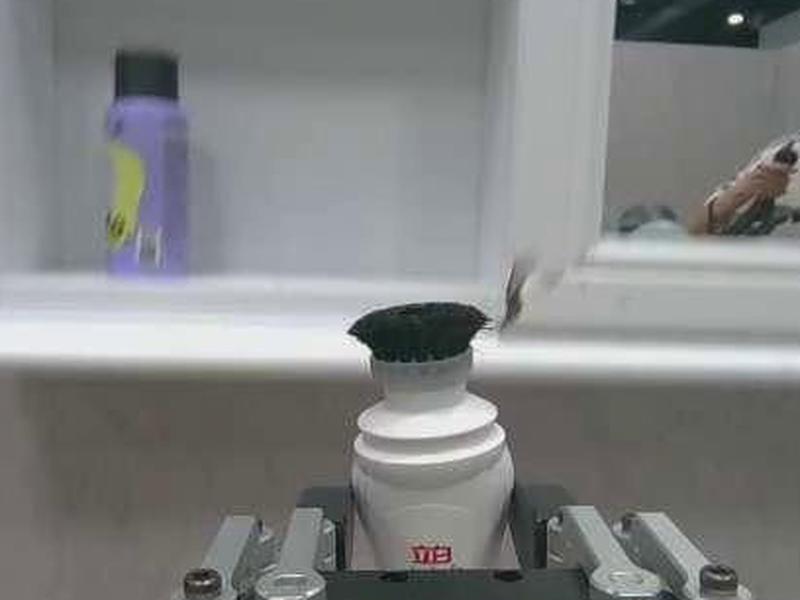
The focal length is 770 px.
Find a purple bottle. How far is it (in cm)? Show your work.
Pixel: (148, 128)
Endpoints: (148, 51), (148, 273)
Span in the image = 273 - 51 = 222 px
True span ≈ 11.9 cm
Distance from the camera = focal length · true span / span in the image = 770 · 11.9 / 222 = 41.3 cm
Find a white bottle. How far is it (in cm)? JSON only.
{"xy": [432, 473], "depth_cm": 19.7}
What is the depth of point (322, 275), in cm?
49.3
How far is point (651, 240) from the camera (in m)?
0.401
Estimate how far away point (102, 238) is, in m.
0.484
